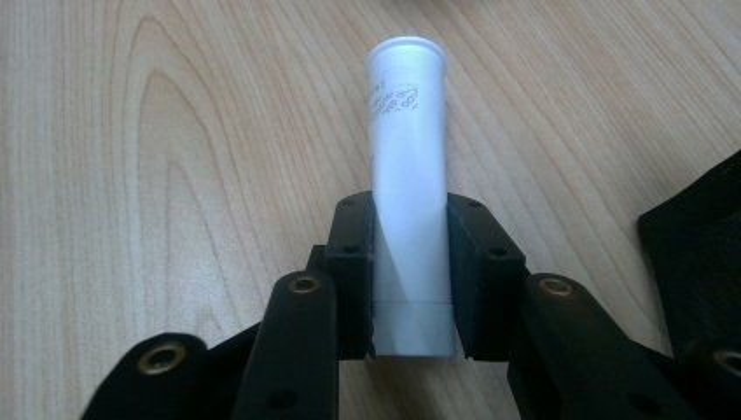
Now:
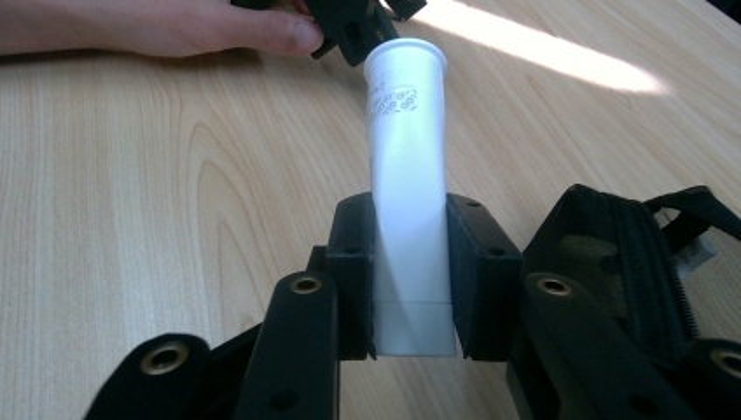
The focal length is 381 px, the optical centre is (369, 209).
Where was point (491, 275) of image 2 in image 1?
on the gripper
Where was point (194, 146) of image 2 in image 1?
[139, 49]
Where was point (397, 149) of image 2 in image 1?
moved
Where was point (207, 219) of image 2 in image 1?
[150, 158]
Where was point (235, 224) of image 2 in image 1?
[192, 166]
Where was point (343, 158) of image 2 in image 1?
[359, 66]
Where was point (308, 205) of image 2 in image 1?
[305, 137]
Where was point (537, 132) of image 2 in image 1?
[655, 28]
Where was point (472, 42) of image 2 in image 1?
out of view
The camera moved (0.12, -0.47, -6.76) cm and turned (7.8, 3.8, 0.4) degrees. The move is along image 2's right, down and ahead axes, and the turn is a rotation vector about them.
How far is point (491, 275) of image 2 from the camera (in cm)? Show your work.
Match in image 1: it moves with the camera, so can't triangulate
Depth by eye ~ 7.3 cm
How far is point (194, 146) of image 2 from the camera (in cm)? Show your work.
Match in image 1: (139, 49)
Lens distortion: small
Without the rotation = (139, 49) rotated by (-7.8, -3.8, -0.4) degrees = (114, 103)
Shift in x = 114 - 194 = -80 px
Pixels from centre = 114 - 369 = -255 px
Depth = (focal length * move right - pixels from centre * move ahead) / shift = (381 * 0.12 - (-255) * (-6.76)) / (-80) = (45.72 - 1723.8) / (-80) = -1678.08 / (-80) = 21.0 cm
